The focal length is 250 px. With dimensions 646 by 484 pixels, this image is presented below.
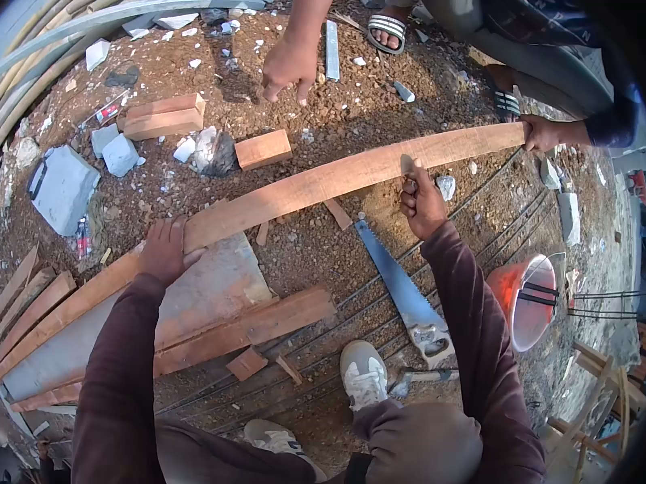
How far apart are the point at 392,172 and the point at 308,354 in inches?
16.64

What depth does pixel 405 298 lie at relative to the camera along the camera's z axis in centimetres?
54.3

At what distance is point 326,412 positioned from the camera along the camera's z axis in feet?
1.748

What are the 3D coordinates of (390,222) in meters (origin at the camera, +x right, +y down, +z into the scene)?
(0.155, -0.045, 0.553)

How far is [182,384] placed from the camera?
0.500m

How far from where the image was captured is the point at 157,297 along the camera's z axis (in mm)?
339

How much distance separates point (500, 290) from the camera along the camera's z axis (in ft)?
1.617

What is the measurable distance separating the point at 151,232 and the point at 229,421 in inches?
20.86

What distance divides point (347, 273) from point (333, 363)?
0.217 meters

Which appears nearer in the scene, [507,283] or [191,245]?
[191,245]

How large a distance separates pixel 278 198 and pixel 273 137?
16.0 cm

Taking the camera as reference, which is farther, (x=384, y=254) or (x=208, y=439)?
(x=384, y=254)

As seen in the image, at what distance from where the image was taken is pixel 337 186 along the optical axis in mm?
411

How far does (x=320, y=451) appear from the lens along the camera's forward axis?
53.2 centimetres

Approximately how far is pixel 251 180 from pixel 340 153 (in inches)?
8.26

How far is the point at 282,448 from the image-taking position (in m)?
0.444

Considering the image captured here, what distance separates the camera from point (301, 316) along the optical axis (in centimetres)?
44.9

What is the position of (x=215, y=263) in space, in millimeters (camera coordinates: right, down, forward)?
(-223, 43, 486)

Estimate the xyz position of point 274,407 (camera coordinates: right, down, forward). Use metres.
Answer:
(-0.112, 0.417, 0.518)

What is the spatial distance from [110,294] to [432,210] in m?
0.664

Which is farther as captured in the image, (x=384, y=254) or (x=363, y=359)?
(x=384, y=254)
